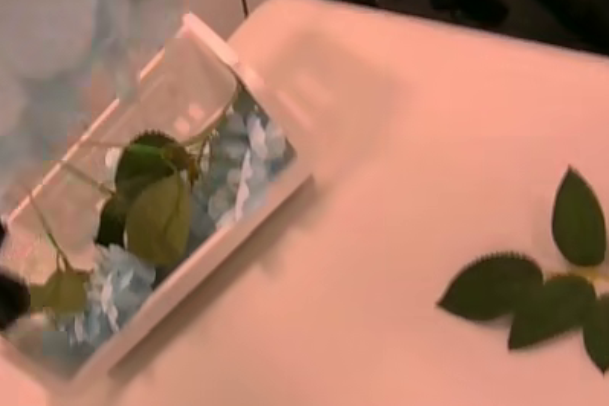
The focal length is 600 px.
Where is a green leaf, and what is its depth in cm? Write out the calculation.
Pixel: (579, 225)
Endpoints: (580, 176), (580, 266)
Apparent span = 266 − 176 = 90 px
Actual span ≈ 5.4 cm
Distance from the camera = focal length × actual span ÷ apparent span = 600 × 5.4 ÷ 90 = 36.0 cm
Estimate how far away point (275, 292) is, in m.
0.538
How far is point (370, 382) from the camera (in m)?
0.421
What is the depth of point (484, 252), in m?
0.415
